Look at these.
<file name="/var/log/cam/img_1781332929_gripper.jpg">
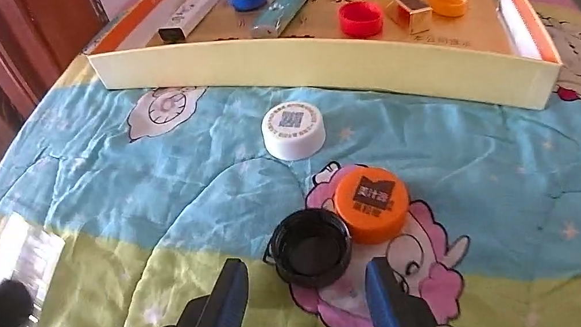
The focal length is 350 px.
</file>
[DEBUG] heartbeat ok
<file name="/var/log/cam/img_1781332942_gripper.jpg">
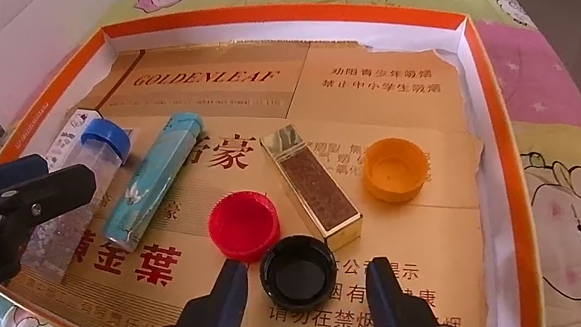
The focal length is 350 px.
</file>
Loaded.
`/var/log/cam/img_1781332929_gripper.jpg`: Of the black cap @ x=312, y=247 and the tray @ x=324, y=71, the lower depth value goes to the black cap.
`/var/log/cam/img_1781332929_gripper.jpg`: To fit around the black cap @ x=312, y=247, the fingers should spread 32 millimetres.
